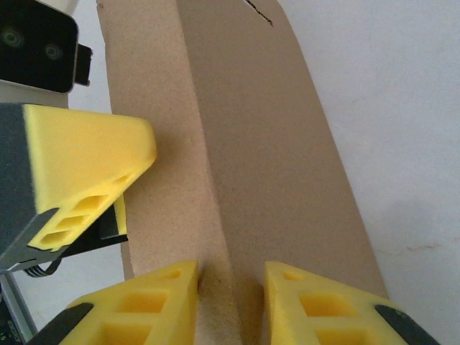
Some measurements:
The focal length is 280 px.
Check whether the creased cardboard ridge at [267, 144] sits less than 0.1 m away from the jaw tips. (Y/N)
Y
